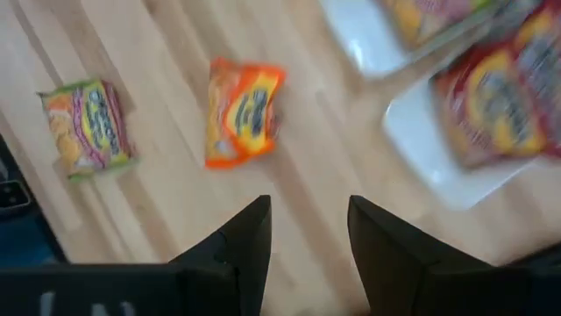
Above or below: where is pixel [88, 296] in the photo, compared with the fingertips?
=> In the photo, pixel [88, 296] is below the fingertips.
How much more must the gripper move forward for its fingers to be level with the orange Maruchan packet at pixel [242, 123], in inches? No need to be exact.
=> Approx. 10 in.
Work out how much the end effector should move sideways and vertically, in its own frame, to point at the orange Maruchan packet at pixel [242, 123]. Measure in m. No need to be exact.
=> Move the gripper 0.06 m left and 0.03 m down.
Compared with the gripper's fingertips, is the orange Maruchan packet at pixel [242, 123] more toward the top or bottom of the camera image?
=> The orange Maruchan packet at pixel [242, 123] is closer to the top edge than the gripper's fingertips.
